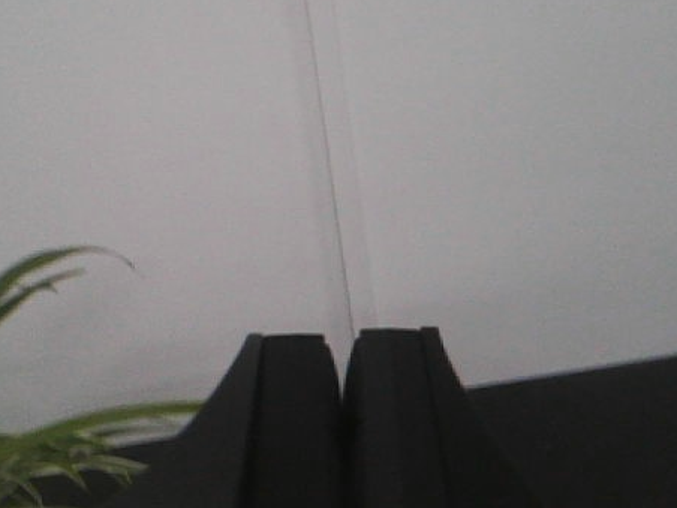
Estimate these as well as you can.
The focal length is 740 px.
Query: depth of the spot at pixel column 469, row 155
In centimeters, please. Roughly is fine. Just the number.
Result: 77
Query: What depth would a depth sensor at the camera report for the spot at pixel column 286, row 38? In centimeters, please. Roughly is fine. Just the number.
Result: 71
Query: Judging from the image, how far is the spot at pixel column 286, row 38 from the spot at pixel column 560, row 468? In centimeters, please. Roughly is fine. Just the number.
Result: 48
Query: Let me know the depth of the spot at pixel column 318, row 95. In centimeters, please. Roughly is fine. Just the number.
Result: 73
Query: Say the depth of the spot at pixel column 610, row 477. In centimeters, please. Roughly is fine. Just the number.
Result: 70
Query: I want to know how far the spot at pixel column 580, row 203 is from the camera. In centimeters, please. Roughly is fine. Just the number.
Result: 80
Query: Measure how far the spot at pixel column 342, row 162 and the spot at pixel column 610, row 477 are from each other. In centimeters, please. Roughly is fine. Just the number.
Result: 39
